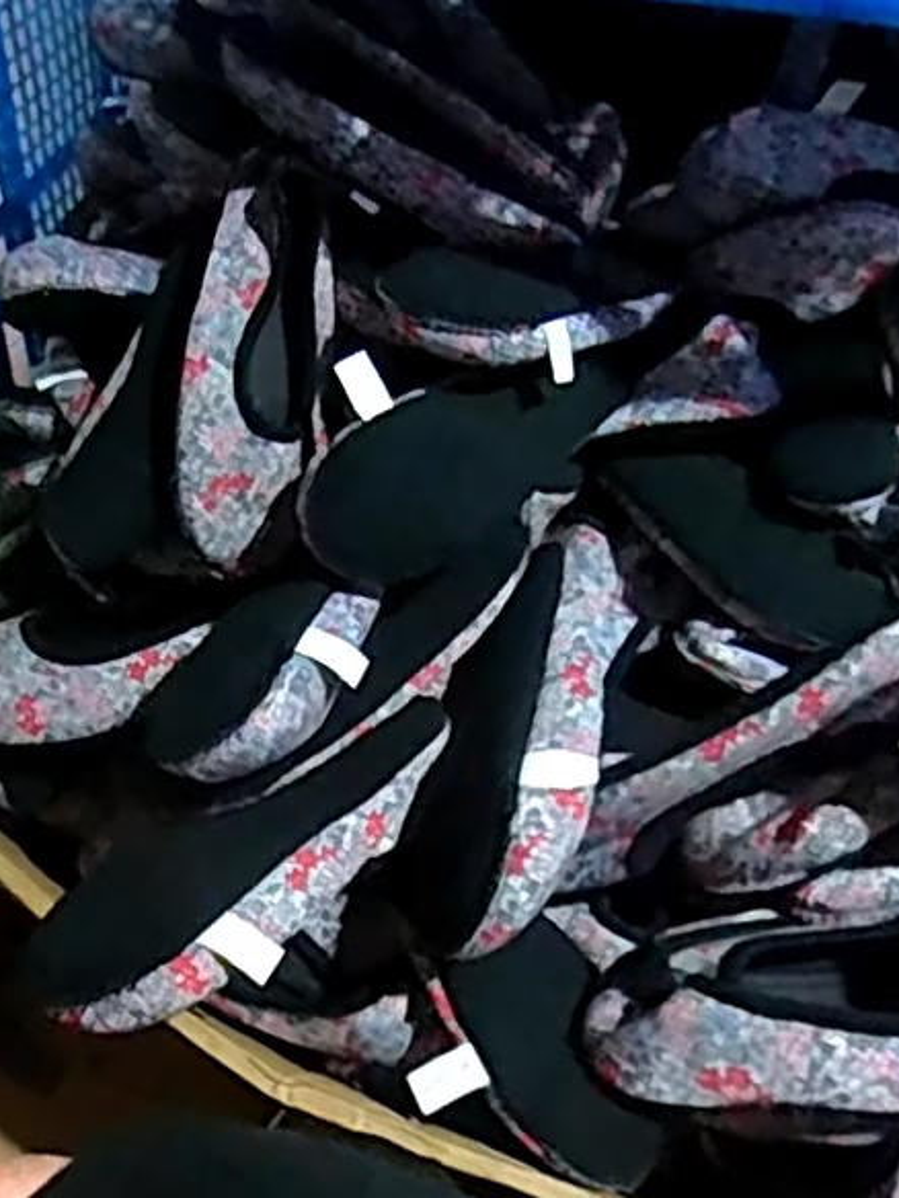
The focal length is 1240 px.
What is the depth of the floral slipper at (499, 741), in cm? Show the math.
Edge pixels: (593, 530), (447, 959)
Physical span across the line of sight ~ 24.7 cm
Apparent span = sqrt((593 - 447)**2 + (959 - 530)**2) = 453 px
Depth = focal length * physical span / apparent span = 1240 * 24.7 / 453 = 67.6 cm
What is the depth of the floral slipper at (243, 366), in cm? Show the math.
Edge pixels: (277, 159), (230, 573)
Physical span across the line of sight ~ 24.6 cm
Apparent span = sqrt((277 - 230)**2 + (573 - 159)**2) = 417 px
Depth = focal length * physical span / apparent span = 1240 * 24.6 / 417 = 73.2 cm
